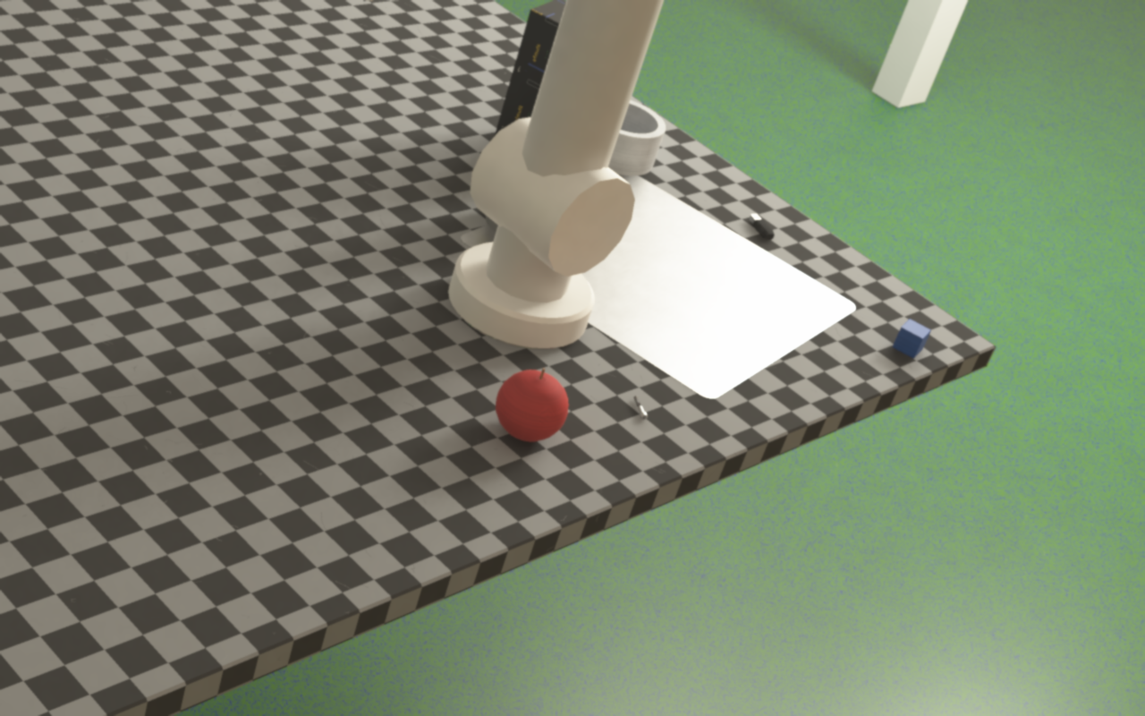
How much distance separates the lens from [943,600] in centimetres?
262.4

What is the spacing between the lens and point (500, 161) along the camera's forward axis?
1.61 meters

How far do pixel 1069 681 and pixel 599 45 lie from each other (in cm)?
142.5

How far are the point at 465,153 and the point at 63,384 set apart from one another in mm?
633

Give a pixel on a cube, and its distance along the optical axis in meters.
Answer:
(911,338), 1.830 meters

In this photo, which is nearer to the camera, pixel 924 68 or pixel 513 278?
pixel 513 278

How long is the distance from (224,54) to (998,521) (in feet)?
4.84

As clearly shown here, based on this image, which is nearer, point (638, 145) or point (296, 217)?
point (296, 217)

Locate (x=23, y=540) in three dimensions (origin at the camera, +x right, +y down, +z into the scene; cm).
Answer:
(-38.3, 12.7, 126.8)

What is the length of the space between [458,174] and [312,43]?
0.955ft

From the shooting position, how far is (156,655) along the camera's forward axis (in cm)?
121.3

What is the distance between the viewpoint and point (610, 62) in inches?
60.08

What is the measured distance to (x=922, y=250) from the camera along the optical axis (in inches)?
140.38

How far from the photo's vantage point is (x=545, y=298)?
165.5 cm

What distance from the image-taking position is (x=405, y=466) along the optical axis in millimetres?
1458

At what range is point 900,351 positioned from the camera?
1841 mm

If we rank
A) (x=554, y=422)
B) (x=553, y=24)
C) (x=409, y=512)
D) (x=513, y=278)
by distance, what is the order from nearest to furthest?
(x=409, y=512), (x=554, y=422), (x=513, y=278), (x=553, y=24)

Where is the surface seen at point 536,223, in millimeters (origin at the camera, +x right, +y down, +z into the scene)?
(-32, -117, 1584)
